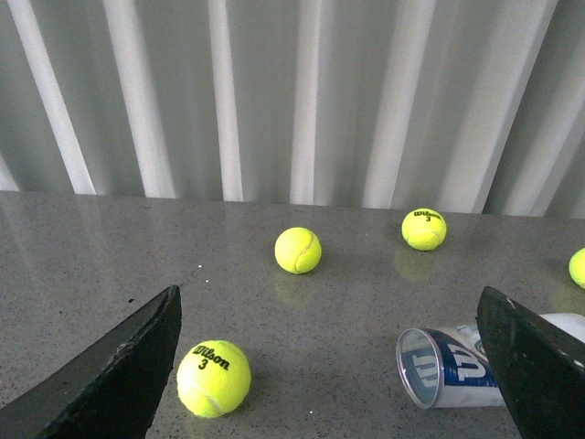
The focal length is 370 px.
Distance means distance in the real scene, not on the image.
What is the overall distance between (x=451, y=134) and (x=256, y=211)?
0.39m

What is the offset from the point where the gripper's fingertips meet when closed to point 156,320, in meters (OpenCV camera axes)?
(-0.040, 0.001, -0.018)

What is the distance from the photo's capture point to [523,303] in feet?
1.66

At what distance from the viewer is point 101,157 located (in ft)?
2.27

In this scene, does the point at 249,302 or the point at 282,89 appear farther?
the point at 282,89

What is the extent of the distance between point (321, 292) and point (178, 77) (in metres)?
0.43

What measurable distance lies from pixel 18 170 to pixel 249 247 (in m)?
0.51

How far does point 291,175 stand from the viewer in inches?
27.45

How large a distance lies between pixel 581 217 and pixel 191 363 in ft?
2.67

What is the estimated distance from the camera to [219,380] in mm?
317

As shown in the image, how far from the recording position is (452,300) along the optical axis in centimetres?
50.6

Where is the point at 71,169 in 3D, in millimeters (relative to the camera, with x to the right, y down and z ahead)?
(-422, -106, 694)

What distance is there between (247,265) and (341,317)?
165 mm

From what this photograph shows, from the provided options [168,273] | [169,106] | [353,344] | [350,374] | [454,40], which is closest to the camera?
[350,374]

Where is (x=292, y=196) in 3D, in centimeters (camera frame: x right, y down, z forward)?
(0.0, -5.7, 72.4)

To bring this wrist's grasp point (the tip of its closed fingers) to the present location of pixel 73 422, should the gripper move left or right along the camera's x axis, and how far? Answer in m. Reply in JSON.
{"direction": "left", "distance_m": 0.044}

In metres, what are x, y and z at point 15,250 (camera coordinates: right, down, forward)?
(-0.422, 0.038, 0.553)

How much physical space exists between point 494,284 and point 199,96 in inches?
22.13

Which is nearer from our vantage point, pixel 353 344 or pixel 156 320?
pixel 156 320

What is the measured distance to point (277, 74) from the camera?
1.984ft

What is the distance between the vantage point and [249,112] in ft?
2.07

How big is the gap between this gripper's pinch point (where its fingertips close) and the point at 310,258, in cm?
41.1

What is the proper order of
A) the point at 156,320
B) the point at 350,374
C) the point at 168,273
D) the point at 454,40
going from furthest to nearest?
1. the point at 454,40
2. the point at 168,273
3. the point at 350,374
4. the point at 156,320

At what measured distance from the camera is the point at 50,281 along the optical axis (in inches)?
19.59

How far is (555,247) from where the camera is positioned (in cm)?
63.9

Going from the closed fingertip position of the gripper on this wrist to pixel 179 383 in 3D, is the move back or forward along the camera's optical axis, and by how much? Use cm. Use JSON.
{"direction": "forward", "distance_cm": 22.4}

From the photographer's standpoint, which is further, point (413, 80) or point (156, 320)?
point (413, 80)
